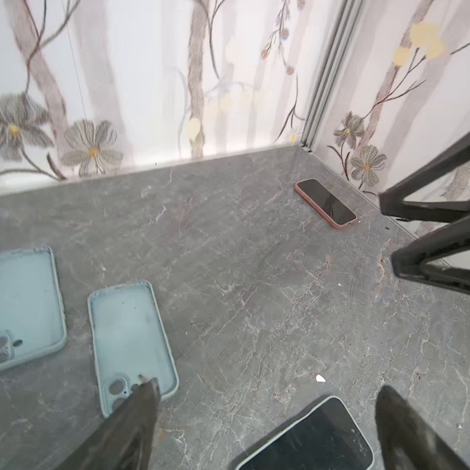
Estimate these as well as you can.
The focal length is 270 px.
Suppose the image is mirrored so that its left and right trade places. Is the black phone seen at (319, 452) then on the right or left side? left
If the photo were mistakenly rotated 180 degrees and then flipped left-to-right, which side of centre would the pale blue soft case seen at (18, 303) be on, right or left? left
Of two statements, 'the black phone is left of the centre' and 'the black phone is right of the centre', which is false, the second or the first? the first
